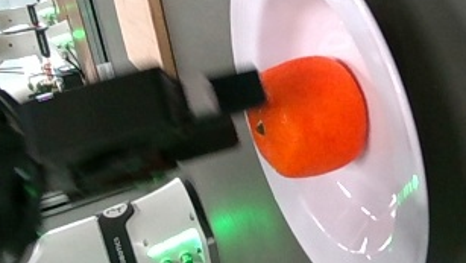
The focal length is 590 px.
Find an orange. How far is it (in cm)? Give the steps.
Pixel: (313, 119)
Opposite edges: (290, 60), (327, 172)
Apparent span = sqrt((327 - 290)^2 + (172 - 60)^2) = 118 px
Physical span ≈ 6.4 cm
Distance = focal length * physical span / apparent span = 590 * 6.4 / 118 = 32.0 cm
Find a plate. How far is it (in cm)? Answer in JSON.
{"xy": [360, 243], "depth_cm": 33.1}
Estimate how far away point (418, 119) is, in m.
0.289
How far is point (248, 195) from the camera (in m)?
0.621
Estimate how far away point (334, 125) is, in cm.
30.6
